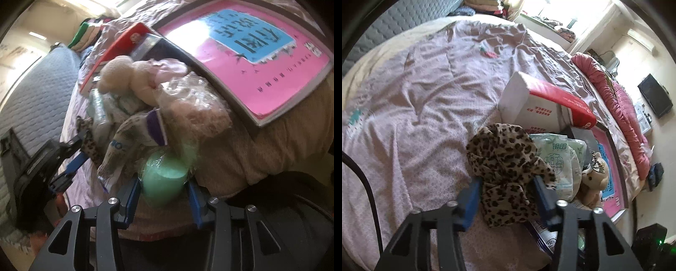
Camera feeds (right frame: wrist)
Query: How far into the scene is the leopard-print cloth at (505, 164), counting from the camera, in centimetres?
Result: Maybe 11.0 centimetres.
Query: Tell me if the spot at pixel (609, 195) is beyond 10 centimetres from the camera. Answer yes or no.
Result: Yes
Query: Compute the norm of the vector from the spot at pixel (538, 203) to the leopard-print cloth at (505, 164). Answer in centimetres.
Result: It comes to 4.3 centimetres.
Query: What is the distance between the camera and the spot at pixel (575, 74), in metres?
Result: Somewhere near 0.571 metres.
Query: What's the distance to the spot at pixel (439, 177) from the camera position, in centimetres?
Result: Estimated at 12.1 centimetres.
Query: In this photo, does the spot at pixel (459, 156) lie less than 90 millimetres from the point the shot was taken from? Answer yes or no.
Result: No
